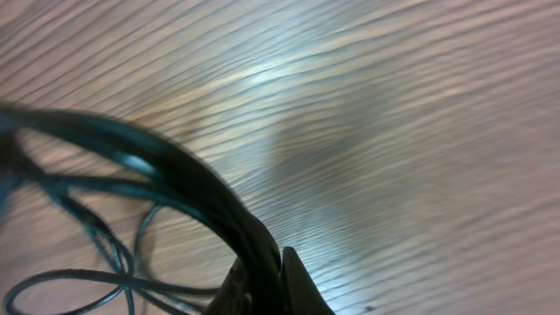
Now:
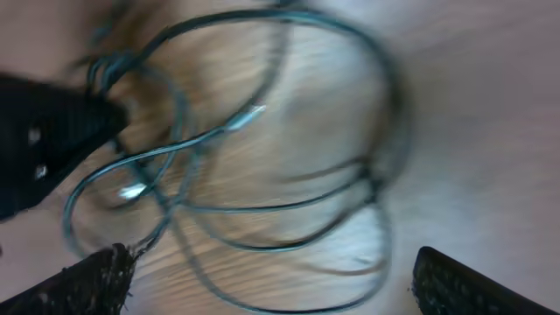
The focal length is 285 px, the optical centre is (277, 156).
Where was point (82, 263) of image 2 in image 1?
on the gripper
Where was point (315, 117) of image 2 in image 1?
[330, 166]
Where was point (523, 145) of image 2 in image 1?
[504, 188]
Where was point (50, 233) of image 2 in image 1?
out of view
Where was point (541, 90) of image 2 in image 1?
[511, 144]
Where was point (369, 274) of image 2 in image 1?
out of view
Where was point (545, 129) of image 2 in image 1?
[518, 174]
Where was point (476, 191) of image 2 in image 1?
[471, 230]
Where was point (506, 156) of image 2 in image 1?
[492, 198]
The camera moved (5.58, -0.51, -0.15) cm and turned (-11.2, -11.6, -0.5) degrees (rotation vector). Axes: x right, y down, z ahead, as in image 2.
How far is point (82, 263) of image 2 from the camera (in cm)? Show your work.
Same point in image 1: it moves with the camera, so can't triangulate
Depth ≈ 7.6 cm
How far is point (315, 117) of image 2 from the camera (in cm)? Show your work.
Same point in image 1: (330, 166)
Lens distortion: small
With the camera's turn undone = (330, 166) rotated by (11.2, 11.6, 0.5) degrees = (394, 109)
Shift in x = 394 - 315 = 79 px
Pixels from centre = 394 - 277 = 117 px
Depth = (focal length × move right - pixels from centre × move ahead) / shift = (285 × 5.58 - 117 × (-0.15)) / 79 = (1590.3 - (-17.55)) / 79 = 1607.85 / 79 = 20.4 cm
